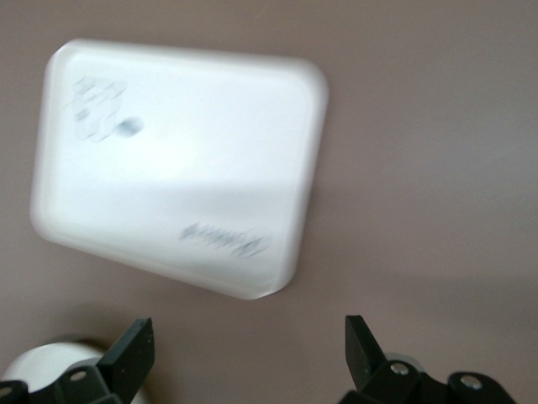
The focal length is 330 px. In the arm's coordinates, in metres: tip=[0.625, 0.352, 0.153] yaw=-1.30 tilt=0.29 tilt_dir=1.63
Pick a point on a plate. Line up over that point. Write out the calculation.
Plate: at (38, 370)
Where the gripper would land: (303, 256)
Gap right in the image ≈ -0.299 m
Gap up in the image ≈ -0.139 m
Image right, in the arm's axes = (cos(yaw), sin(yaw)) = (cos(-1.30), sin(-1.30)) = (0.267, -0.964)
Image up, in the arm's axes = (-sin(yaw), cos(yaw)) = (0.964, 0.267)
Move = gap right × image right + gap up × image up = -0.299 × (0.267, -0.964) + (-0.139) × (0.964, 0.267) = (-0.214, 0.251) m
Target = tip + move = (0.625, 0.352) + (-0.214, 0.251) = (0.411, 0.603) m
Length of the move = √((-0.214)² + 0.251²) = 0.330 m
Lined up before moving (within 0.02 m)? 0.330 ≥ 0.02, so no
